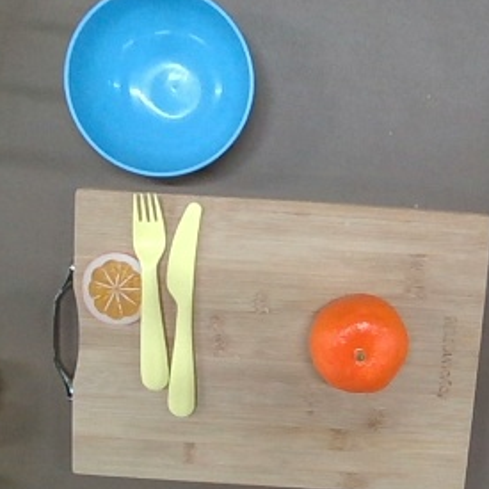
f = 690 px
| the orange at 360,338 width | 7 centimetres |
